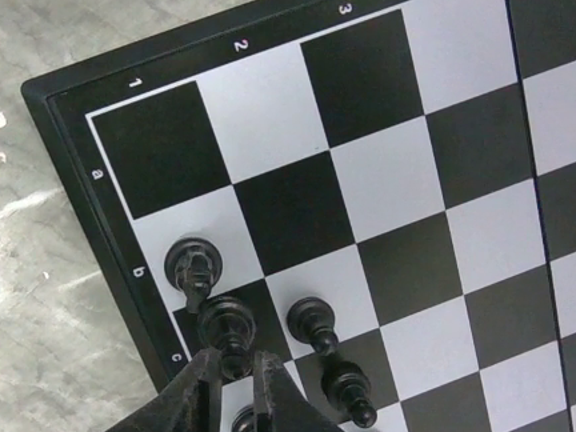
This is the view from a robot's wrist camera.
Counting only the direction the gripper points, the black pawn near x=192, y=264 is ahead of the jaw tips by 28 mm.
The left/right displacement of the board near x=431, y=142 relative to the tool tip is 59 mm to the right.
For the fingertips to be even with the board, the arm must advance 71 mm.
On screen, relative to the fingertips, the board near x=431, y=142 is higher.
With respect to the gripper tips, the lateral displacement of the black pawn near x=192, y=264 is 13 mm to the left.
